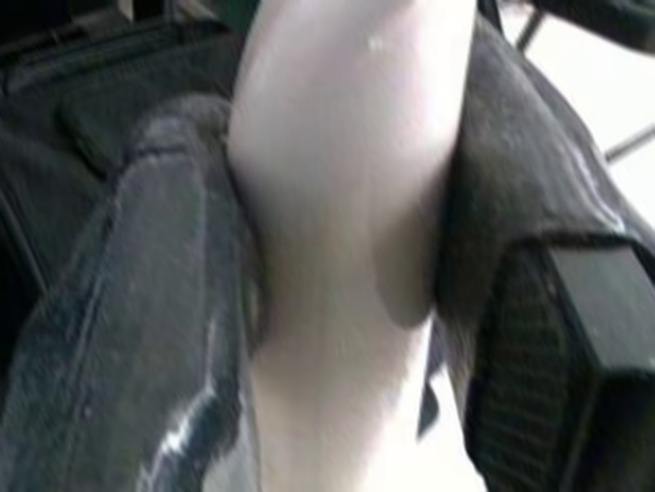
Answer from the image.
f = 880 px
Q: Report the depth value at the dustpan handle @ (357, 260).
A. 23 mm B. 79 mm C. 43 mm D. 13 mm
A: B
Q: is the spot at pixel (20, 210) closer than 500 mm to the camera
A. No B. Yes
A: A
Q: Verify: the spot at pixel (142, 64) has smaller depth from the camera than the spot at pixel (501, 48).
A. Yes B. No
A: B
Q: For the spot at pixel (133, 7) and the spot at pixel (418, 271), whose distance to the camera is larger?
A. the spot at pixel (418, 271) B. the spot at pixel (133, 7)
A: B
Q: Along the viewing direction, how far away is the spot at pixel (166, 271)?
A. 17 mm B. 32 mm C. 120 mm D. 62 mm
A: D
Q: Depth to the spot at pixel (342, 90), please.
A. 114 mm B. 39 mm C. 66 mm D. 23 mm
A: C
